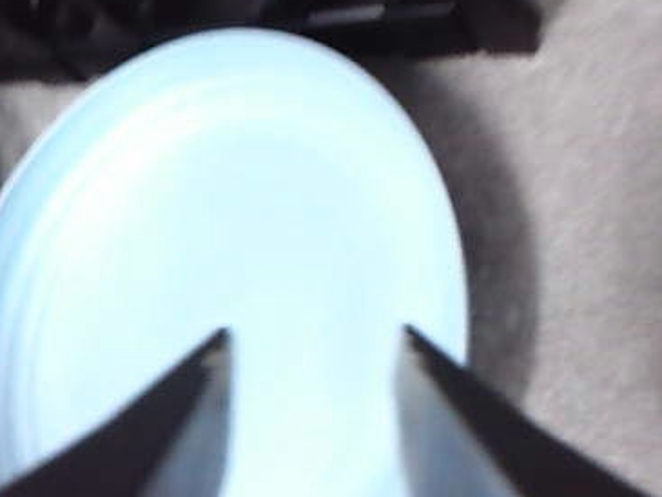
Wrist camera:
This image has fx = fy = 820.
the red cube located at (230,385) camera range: Red cube not found.
distance from camera to point (198,142): 296mm.
camera depth of point (204,46): 277mm.
